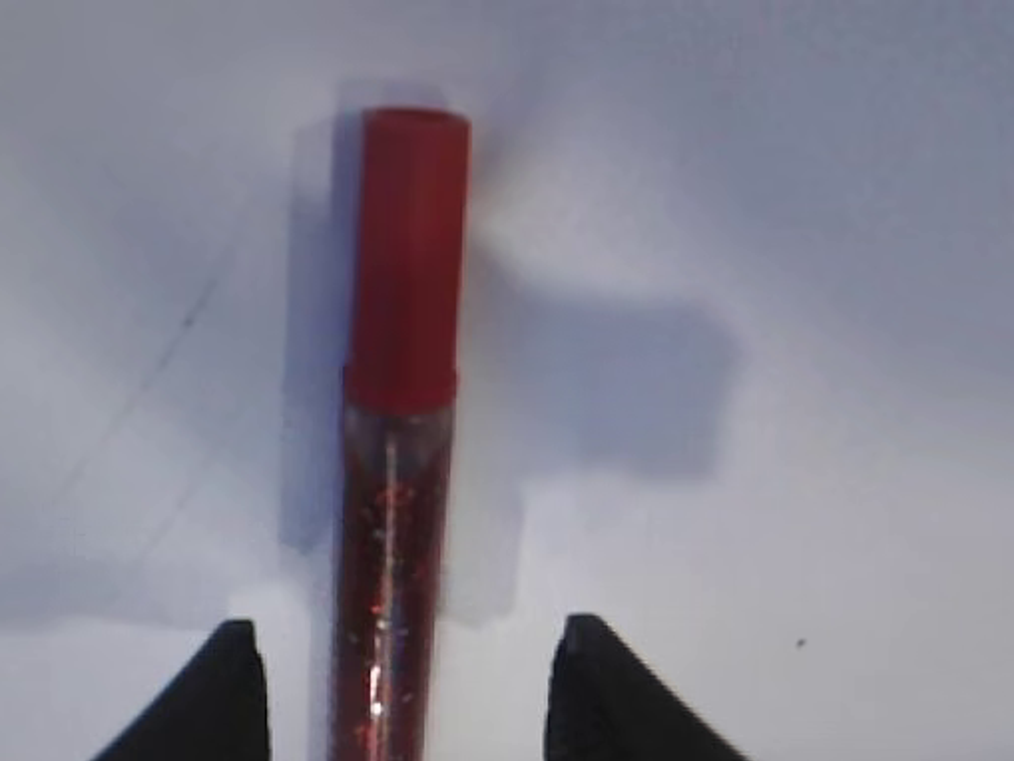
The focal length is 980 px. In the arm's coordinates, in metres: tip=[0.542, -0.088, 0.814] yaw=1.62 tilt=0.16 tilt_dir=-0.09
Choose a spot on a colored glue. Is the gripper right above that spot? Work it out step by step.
Colored glue: pixel (395, 598)
Where the gripper would land: (403, 596)
Gap right in the image ~ -0.001 m
Gap up in the image ~ 0.000 m
Image right, in the arm's axes = (cos(yaw), sin(yaw)) = (cos(1.62), sin(1.62)) = (-0.049, 0.999)
Image up, in the arm's axes = (-sin(yaw), cos(yaw)) = (-0.999, -0.049)
Move = gap right * image right + gap up * image up = -0.001 * (-0.049, 0.999) + 0.000 * (-0.999, -0.049) = (0.000, -0.001) m
New position = tip + move = (0.542, -0.088) + (0.000, -0.001) = (0.542, -0.089) m
Distance to move = sqrt(0.000**2 + (-0.001)**2) = 0.001 m
Lined up (within 0.02 m)? 0.001 < 0.02, so yes
